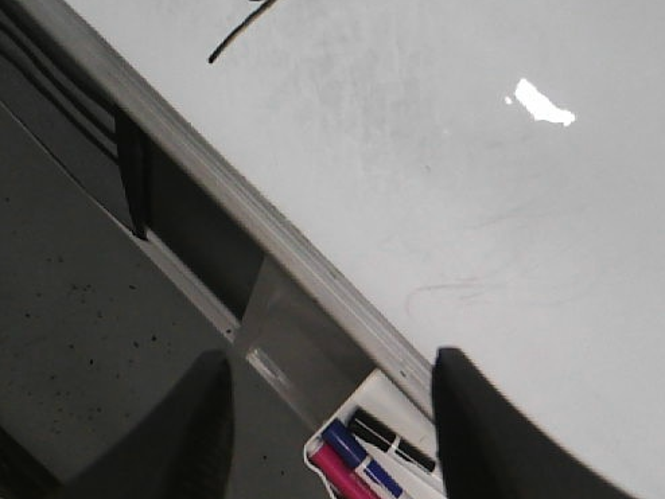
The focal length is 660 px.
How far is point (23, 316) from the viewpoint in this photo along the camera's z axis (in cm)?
107.8

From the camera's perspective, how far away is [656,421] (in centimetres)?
27.7

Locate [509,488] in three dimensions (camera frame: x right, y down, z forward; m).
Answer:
(0.019, 0.026, 0.074)

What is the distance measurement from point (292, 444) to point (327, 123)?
889mm

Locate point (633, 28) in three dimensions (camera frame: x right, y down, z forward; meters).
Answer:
(0.112, -0.082, 0.243)

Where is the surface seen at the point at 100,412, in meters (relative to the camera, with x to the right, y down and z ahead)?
(-0.361, 0.253, 1.051)

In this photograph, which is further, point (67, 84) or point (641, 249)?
point (67, 84)

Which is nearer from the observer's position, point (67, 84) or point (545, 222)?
point (545, 222)

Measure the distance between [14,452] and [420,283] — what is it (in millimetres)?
858

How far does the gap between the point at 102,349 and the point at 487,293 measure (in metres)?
0.919

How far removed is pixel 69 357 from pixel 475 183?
3.097 ft

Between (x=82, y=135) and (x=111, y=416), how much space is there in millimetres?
618

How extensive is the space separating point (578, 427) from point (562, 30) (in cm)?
16.7

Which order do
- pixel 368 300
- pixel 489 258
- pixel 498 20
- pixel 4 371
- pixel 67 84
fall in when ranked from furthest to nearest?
pixel 4 371
pixel 67 84
pixel 368 300
pixel 489 258
pixel 498 20

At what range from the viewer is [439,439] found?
4.48 inches

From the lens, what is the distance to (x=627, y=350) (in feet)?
0.899

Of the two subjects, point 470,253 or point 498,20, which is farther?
point 470,253

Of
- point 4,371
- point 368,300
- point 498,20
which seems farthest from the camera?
point 4,371

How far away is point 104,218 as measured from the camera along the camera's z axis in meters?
1.160

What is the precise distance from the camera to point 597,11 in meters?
0.246

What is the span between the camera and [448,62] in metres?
0.272

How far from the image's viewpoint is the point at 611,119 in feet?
0.833

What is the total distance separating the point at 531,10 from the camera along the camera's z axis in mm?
255
